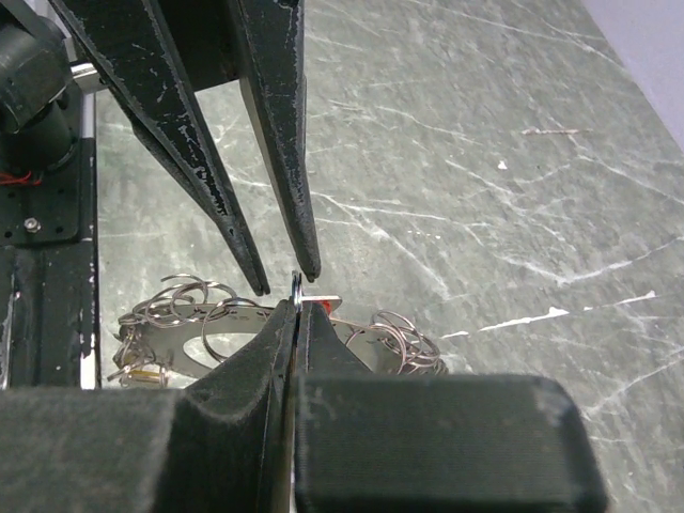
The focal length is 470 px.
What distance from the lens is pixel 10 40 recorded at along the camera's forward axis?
1.006 ft

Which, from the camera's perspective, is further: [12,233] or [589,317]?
[589,317]

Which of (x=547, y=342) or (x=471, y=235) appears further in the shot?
(x=471, y=235)

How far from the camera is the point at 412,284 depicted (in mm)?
447

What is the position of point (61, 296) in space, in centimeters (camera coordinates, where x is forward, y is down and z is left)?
(37.4, 3.3, 23.4)

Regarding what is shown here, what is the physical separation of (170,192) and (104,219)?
0.211 ft

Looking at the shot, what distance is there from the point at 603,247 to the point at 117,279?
497mm

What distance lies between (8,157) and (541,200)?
0.53 m

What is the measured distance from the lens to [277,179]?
0.13 m

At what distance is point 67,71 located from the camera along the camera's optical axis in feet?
1.13

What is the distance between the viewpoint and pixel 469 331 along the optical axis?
1.437 feet

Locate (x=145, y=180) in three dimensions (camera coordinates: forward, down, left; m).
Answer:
(0.440, -0.074, 0.190)

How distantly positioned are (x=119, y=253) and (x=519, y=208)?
1.354ft

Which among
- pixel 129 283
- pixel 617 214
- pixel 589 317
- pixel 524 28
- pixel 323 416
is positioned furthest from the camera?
pixel 524 28

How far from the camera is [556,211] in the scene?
52.7cm

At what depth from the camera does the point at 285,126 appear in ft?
0.40

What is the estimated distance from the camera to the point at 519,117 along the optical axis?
58.4cm
